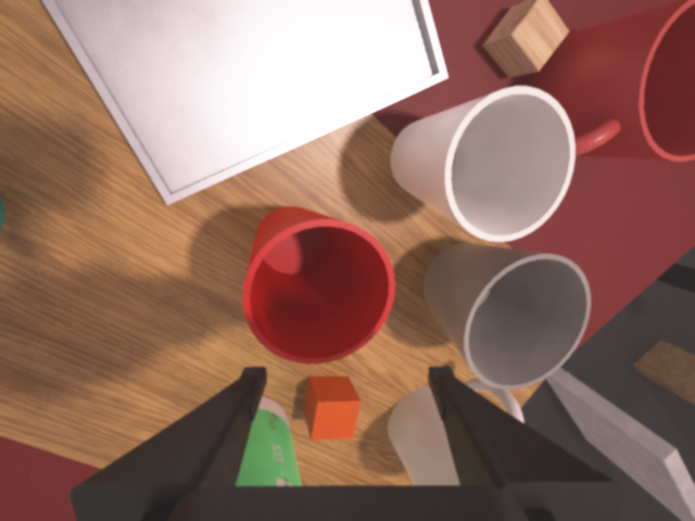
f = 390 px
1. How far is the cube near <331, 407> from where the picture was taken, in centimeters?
about 27.3 centimeters
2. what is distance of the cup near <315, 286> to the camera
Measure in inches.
about 9.7 inches
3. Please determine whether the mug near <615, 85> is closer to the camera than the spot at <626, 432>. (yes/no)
yes
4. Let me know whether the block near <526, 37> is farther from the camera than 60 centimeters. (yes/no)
no
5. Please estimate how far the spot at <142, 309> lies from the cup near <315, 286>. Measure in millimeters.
about 112 millimeters
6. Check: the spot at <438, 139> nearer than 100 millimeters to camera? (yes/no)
no
